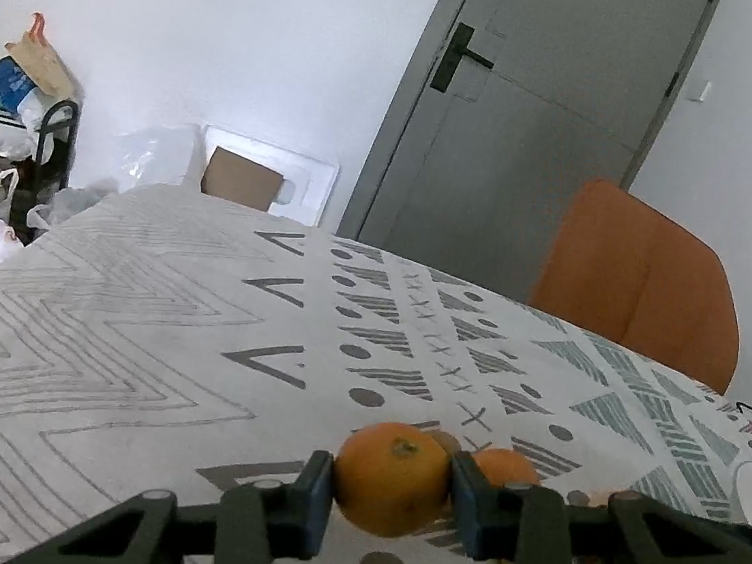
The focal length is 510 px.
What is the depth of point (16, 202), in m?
1.214
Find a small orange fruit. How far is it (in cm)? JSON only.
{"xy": [390, 467], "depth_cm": 13.0}
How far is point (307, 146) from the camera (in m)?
1.503
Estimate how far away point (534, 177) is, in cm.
160.5
